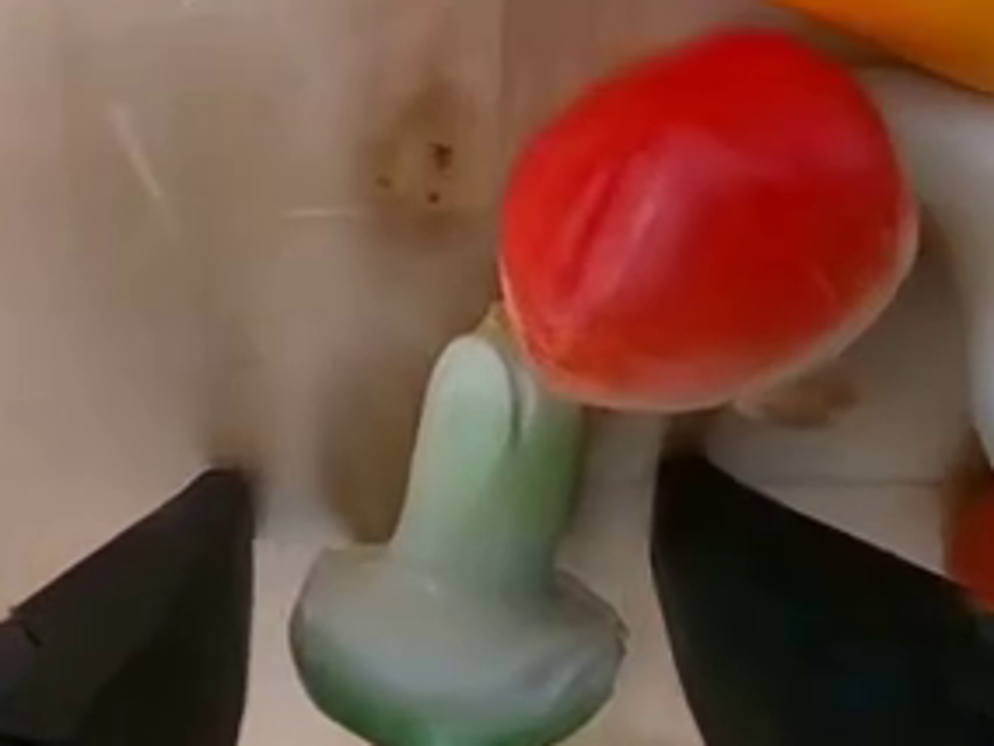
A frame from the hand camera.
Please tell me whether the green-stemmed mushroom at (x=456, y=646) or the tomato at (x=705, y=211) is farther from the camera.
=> green-stemmed mushroom
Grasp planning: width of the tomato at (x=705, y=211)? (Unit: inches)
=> 1.0
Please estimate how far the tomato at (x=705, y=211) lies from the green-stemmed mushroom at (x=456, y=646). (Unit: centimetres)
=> 4.1
